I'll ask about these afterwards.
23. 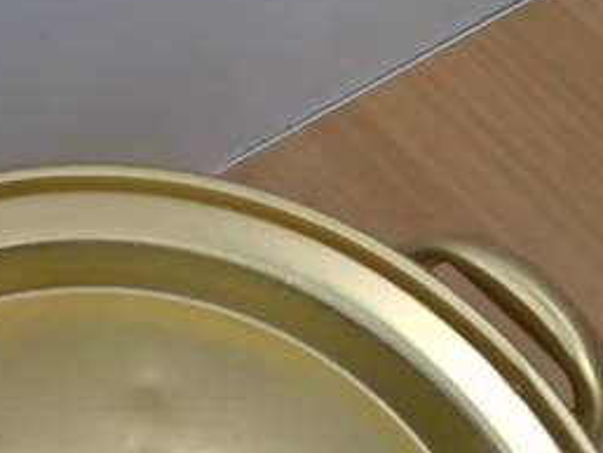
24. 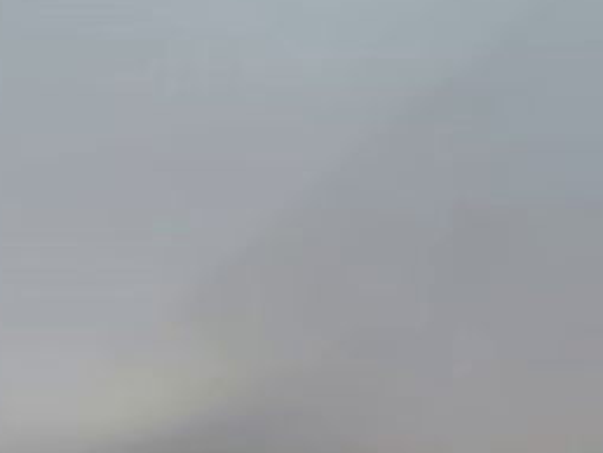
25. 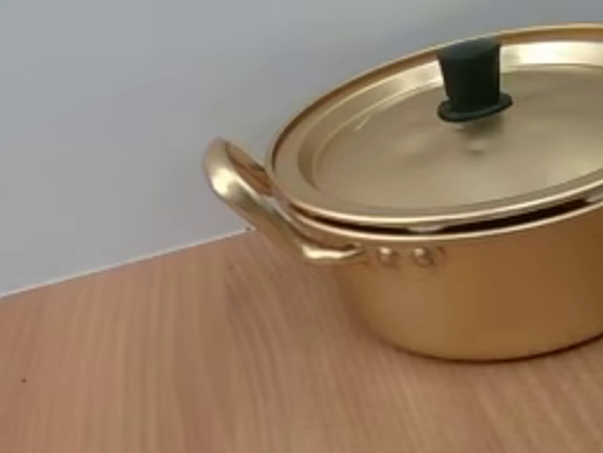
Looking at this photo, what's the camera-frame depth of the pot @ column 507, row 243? The pot @ column 507, row 243 is at a depth of 12.4 inches.
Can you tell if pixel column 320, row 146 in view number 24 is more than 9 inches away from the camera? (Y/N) Y
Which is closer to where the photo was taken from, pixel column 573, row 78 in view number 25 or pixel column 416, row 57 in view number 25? Between pixel column 416, row 57 in view number 25 and pixel column 573, row 78 in view number 25, the nearer to the camera turns out to be pixel column 573, row 78 in view number 25.
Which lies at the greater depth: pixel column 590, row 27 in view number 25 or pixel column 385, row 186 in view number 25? Of pixel column 590, row 27 in view number 25 and pixel column 385, row 186 in view number 25, the more distant from the viewpoint is pixel column 590, row 27 in view number 25.
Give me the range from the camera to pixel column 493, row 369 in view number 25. The picture puts pixel column 493, row 369 in view number 25 at a depth of 13.9 inches.
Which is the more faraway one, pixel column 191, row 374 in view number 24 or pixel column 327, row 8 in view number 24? For pixel column 191, row 374 in view number 24 versus pixel column 327, row 8 in view number 24, the deeper object is pixel column 191, row 374 in view number 24.
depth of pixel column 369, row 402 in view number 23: The camera depth at pixel column 369, row 402 in view number 23 is 5.8 inches.
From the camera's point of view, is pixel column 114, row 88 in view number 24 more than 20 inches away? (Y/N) N
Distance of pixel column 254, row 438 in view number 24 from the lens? The camera sees pixel column 254, row 438 in view number 24 at a depth of 19.0 inches.
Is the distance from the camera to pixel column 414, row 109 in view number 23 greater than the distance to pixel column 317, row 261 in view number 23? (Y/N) Y
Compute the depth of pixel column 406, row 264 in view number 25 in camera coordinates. Pixel column 406, row 264 in view number 25 has a depth from the camera of 13.0 inches.
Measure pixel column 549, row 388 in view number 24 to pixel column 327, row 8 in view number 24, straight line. The 3D distance between pixel column 549, row 388 in view number 24 and pixel column 327, row 8 in view number 24 comes to 10.9 inches.
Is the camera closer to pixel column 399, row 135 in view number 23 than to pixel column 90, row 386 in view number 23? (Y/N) N
